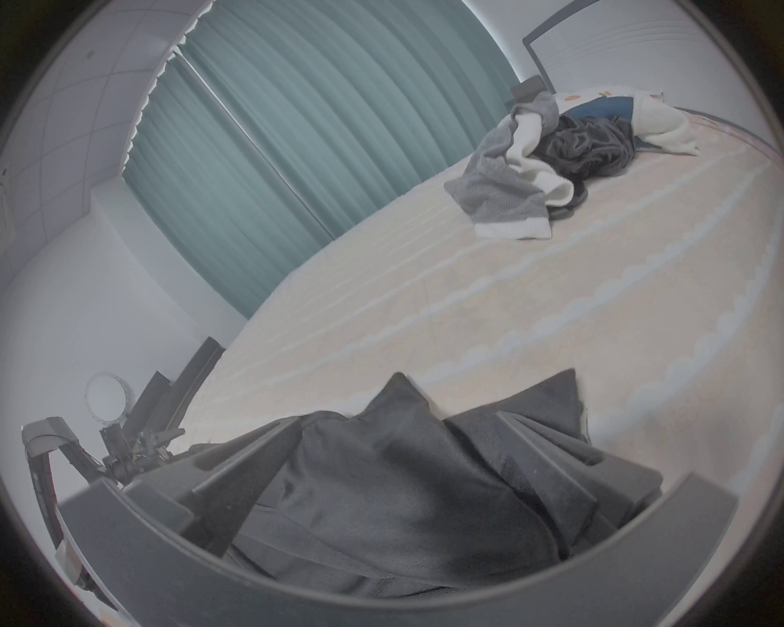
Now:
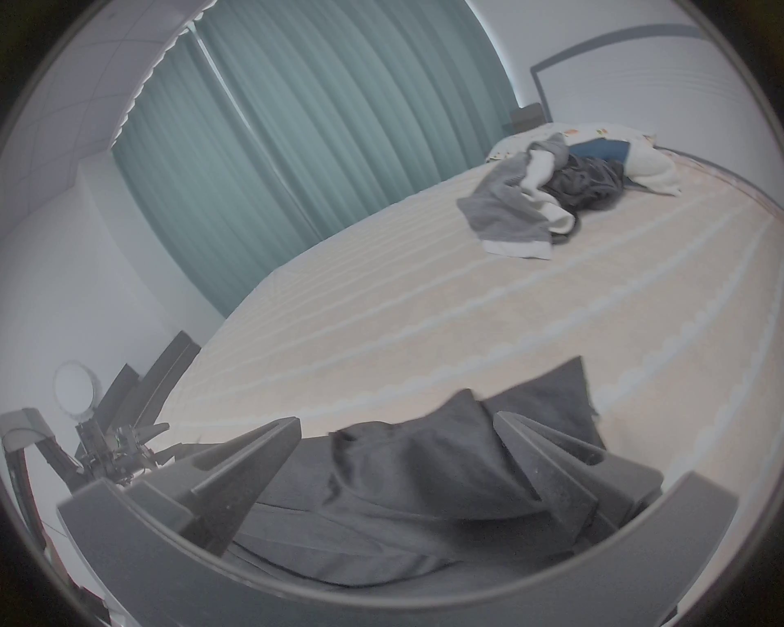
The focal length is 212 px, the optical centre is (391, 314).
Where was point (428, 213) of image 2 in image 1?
[429, 202]
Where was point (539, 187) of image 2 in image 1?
[528, 155]
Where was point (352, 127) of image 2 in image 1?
[352, 125]
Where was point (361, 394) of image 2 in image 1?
[334, 401]
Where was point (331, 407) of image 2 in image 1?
[308, 413]
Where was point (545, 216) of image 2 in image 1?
[539, 187]
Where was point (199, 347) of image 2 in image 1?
[223, 352]
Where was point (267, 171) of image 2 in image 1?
[275, 178]
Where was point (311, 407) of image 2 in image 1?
[293, 413]
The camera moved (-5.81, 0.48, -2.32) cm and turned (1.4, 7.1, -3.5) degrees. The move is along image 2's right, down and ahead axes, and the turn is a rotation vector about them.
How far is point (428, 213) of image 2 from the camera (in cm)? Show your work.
Same point in image 1: (429, 202)
Lens distortion: too large to triangulate
Estimated depth ≈ 62.8 cm
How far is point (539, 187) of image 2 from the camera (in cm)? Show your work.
Same point in image 1: (528, 155)
Lens distortion: too large to triangulate
Estimated depth ≈ 23.4 cm
